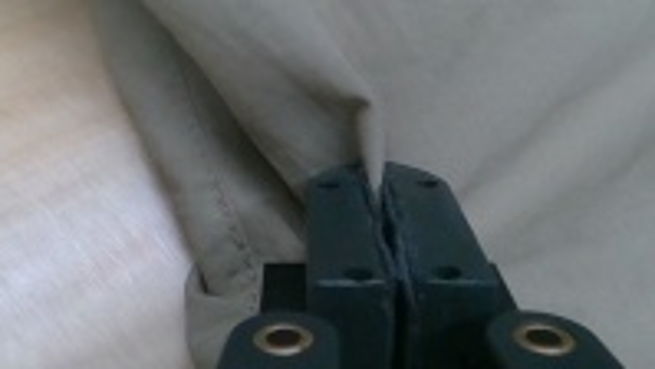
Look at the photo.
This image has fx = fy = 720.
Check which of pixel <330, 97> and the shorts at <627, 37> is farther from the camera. the shorts at <627, 37>
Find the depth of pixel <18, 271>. It's roughly 108 mm from the lens.
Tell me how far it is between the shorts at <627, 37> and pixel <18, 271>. ~116 mm
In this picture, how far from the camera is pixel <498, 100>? 121 mm.
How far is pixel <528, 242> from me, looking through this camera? Maybe 109 mm.
